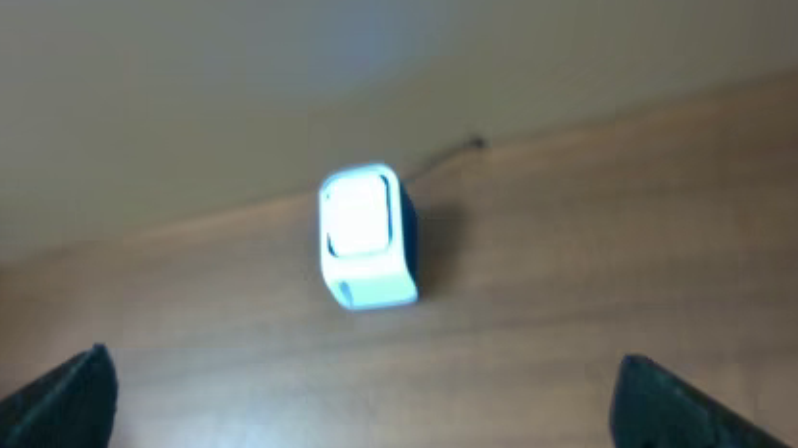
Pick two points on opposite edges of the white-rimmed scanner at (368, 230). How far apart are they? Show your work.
True size ≈ 14.6 cm
Edge pixels: (368, 166), (368, 308)
Size in pixels = 308 - 166 = 142 px
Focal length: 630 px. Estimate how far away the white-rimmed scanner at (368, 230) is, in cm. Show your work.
Distance = focal length × true size / size in pixels = 630 × 14.6 / 142 = 64.8 cm
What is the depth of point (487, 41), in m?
0.613
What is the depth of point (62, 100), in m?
0.716
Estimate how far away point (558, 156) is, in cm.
67.0
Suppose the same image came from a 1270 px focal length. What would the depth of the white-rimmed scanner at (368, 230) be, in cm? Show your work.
Distance = focal length × true size / size in pixels = 1270 × 14.6 / 142 = 130.6 cm
